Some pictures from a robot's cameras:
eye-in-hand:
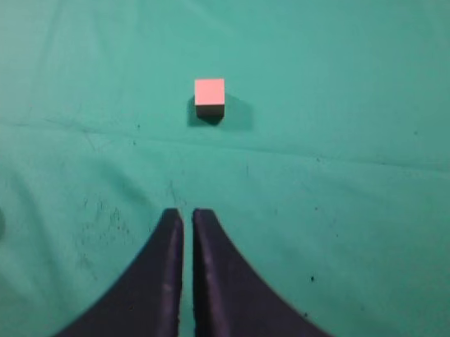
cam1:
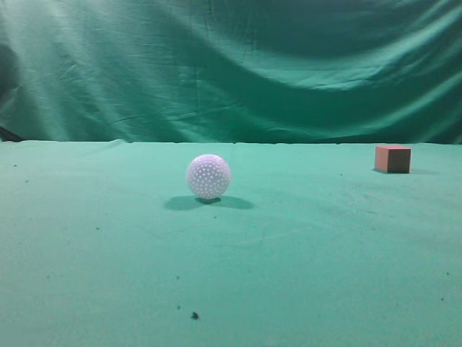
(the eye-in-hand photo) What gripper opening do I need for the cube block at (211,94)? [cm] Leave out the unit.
3.0
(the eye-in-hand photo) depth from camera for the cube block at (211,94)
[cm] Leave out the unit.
42.3
